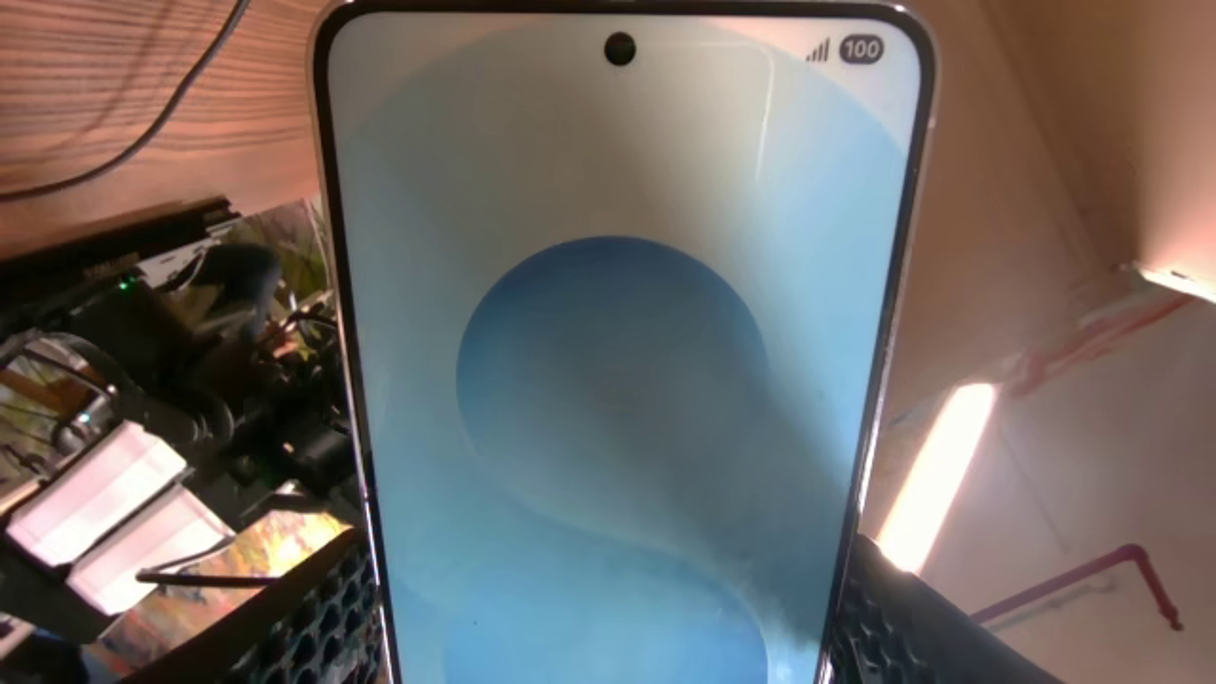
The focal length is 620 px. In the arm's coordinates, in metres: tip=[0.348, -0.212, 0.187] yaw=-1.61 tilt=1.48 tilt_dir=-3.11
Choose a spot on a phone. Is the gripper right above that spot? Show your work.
Phone: pixel (618, 170)
Where the gripper would land: (595, 553)
Gap right in the image ≈ 0.037 m
Gap up in the image ≈ 0.004 m
Image right, in the arm's axes = (cos(yaw), sin(yaw)) = (cos(-1.61), sin(-1.61)) = (-0.039, -0.999)
Image up, in the arm's axes = (-sin(yaw), cos(yaw)) = (0.999, -0.039)
Move = gap right · image right + gap up · image up = 0.037 · (-0.039, -0.999) + 0.004 · (0.999, -0.039) = (0.003, -0.037) m
Goal = tip + move = (0.348, -0.212) + (0.003, -0.037) = (0.351, -0.249) m
Length of the move = √(0.003² + (-0.037)²) = 0.037 m
Lined up (within 0.02 m)? 0.037 ≥ 0.02, so no
